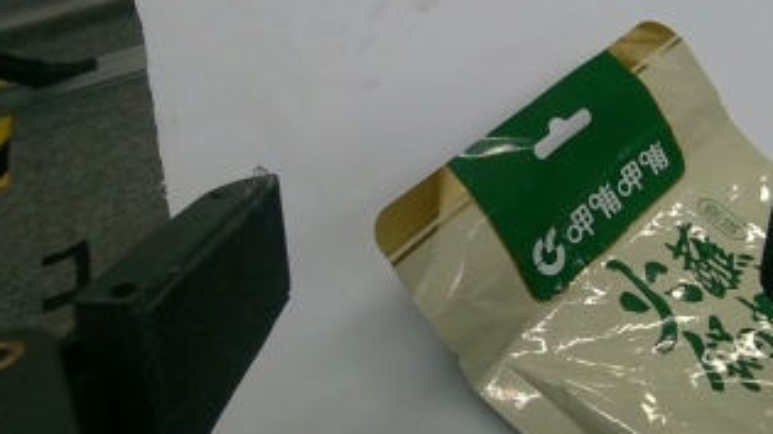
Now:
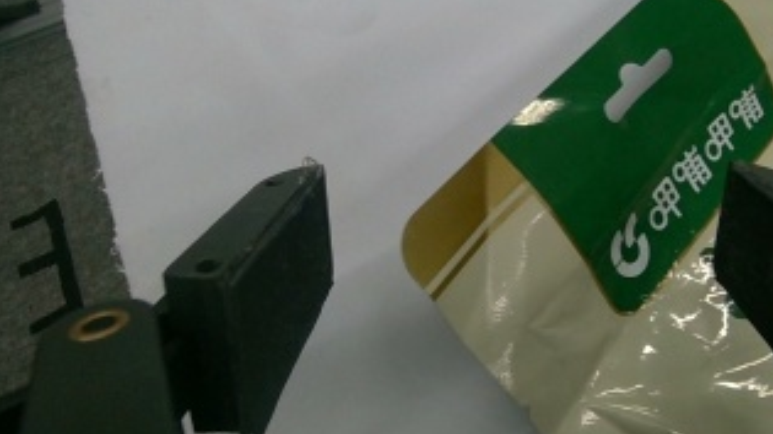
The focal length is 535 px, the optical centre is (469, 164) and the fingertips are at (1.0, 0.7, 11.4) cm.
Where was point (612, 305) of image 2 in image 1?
[532, 294]
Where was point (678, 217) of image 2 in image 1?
[591, 234]
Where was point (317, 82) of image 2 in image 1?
[332, 126]
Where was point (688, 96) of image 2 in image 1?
[604, 145]
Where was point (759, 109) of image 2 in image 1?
[665, 159]
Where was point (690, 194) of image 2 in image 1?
[603, 219]
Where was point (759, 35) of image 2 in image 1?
[666, 104]
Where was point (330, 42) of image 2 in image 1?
[344, 98]
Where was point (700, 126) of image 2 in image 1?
[614, 168]
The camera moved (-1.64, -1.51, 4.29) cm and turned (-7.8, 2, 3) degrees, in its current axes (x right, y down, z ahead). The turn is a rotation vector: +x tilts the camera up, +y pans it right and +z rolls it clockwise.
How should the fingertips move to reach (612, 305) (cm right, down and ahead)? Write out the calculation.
Match in image 1: (532, 294)
Lens distortion: small
With the camera's turn undone = (532, 294) rotated by (7.8, -2, -3) degrees = (517, 216)
Shift in x = 517 - 612 = -95 px
Pixels from centre = 517 - 469 = 48 px
Depth = (focal length * move right - pixels from centre * move ahead) / shift = (535 * (-1.64) - 48 * 4.29) / (-95) = (-877.4 - 205.92) / (-95) = -1083.32 / (-95) = 11.4 cm
Right of the camera = (x - centre x) * depth / focal length = (612 - 469) * 11.4 / 535 = 3.0 cm
Down from the camera = (y - centre y) * depth / focal length = (305 - 164) * 11.4 / 535 = 3.0 cm
From the fingertips = (right, down, depth) - fingertips = (3.0, 3.0, 11.4) - (1.0, 0.7, 11.4) = (2.0, 2.3, 0.0) cm
Is that point where the fingertips would close? no
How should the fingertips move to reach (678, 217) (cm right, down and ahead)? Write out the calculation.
Match in image 1: (591, 234)
Lens distortion: small
With the camera's turn undone = (591, 234) rotated by (7.8, -2, -3) degrees = (572, 155)
Shift in x = 572 - 678 = -106 px
Pixels from centre = 572 - 469 = 103 px
Depth = (focal length * move right - pixels from centre * move ahead) / shift = (535 * (-1.64) - 103 * 4.29) / (-106) = (-877.4 - 441.87) / (-106) = -1319.27 / (-106) = 12.4 cm
Right of the camera = (x - centre x) * depth / focal length = (678 - 469) * 12.4 / 535 = 4.8 cm
Down from the camera = (y - centre y) * depth / focal length = (217 - 164) * 12.4 / 535 = 1.2 cm
From the fingertips = (right, down, depth) - fingertips = (4.8, 1.2, 12.4) - (1.0, 0.7, 11.4) = (3.8, 0.5, 1.0) cm
Is that point where the fingertips would close? maybe
